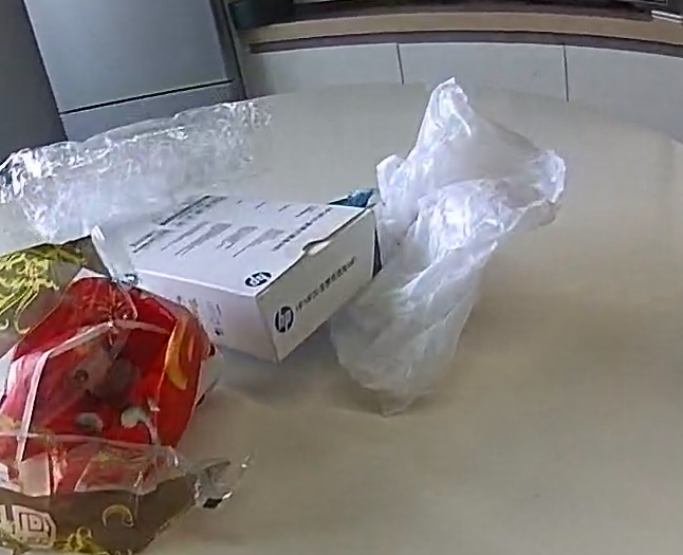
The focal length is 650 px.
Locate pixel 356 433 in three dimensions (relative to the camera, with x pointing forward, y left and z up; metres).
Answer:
(0.265, -0.007, -0.064)

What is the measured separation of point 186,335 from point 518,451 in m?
0.14

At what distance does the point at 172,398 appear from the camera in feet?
0.75

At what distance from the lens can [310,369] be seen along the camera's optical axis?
1.001 ft

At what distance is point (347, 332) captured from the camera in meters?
0.27

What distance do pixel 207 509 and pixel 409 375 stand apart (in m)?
0.10

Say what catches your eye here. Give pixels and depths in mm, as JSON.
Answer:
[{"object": "round white table", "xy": [634, 369], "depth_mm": 289}, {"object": "red snack bag", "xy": [102, 392], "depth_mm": 226}, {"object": "white box", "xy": [254, 263], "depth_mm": 259}]

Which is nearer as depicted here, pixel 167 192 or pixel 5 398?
pixel 5 398

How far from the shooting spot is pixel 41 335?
217mm

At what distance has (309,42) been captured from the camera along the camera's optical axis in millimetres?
1526

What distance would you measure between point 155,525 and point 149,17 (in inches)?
60.58

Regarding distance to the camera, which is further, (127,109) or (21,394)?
(127,109)

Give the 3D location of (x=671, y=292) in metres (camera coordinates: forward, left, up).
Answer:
(0.345, -0.194, 0.001)

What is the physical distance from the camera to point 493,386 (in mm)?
285

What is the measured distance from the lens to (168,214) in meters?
0.34

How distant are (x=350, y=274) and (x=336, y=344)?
3.0cm

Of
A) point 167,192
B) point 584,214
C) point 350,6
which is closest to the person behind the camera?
point 167,192

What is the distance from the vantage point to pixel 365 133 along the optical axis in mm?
654
